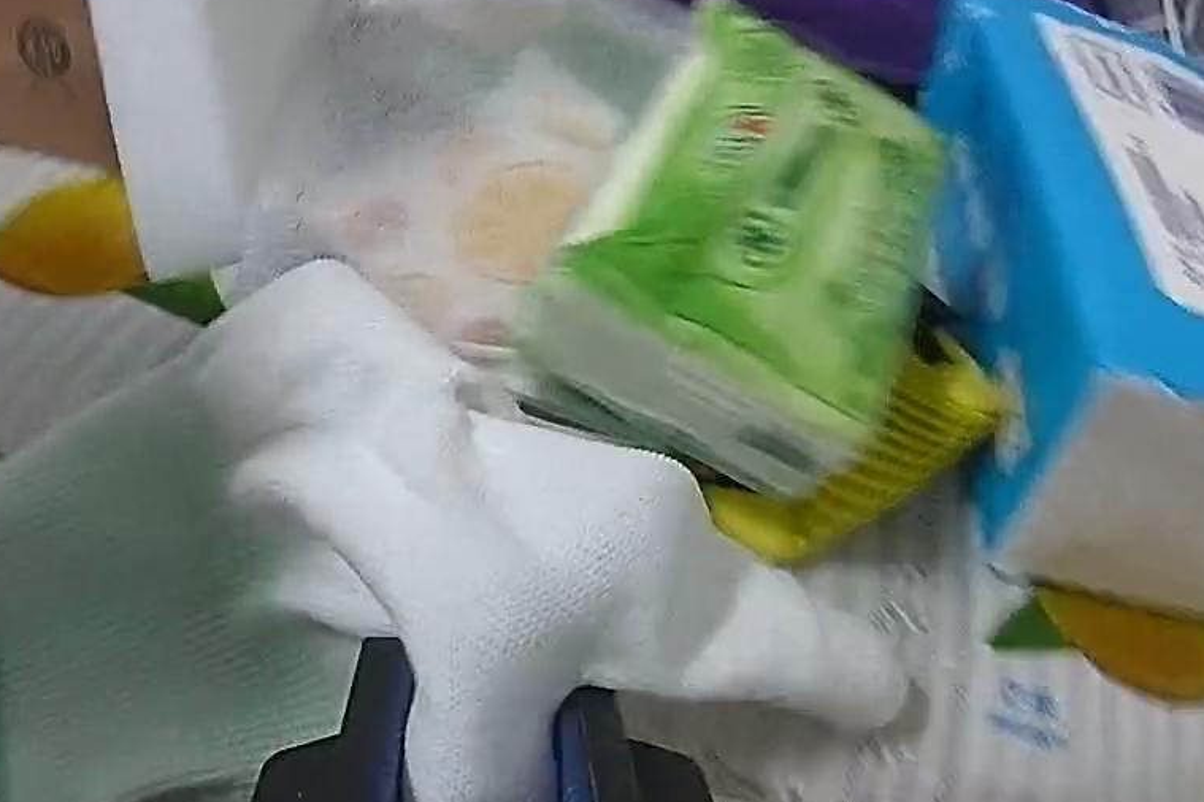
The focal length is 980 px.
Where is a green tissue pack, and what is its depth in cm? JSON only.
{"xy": [720, 311], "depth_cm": 12.9}
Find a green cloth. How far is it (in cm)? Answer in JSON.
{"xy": [130, 683], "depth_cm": 13.1}
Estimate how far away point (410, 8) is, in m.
0.187
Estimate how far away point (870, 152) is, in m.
0.144
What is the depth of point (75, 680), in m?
0.131
